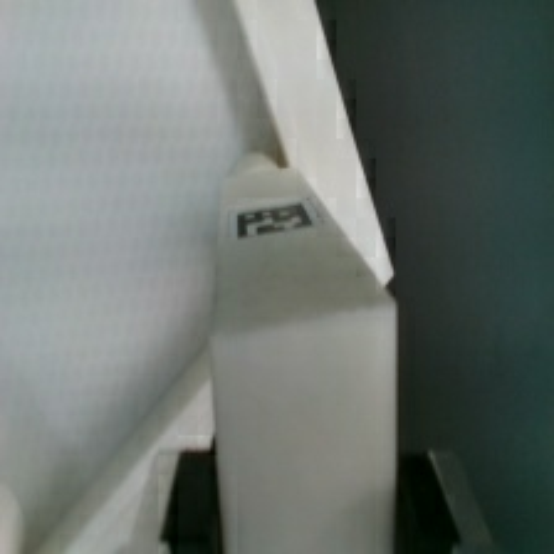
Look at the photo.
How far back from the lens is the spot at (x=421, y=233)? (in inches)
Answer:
8.4 in
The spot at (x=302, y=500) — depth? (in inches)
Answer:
2.9 in
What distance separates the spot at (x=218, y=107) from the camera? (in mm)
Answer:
185 mm
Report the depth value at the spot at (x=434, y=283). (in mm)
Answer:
220 mm
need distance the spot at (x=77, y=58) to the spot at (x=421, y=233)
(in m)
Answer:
0.176 m
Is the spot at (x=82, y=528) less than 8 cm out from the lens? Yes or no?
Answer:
no
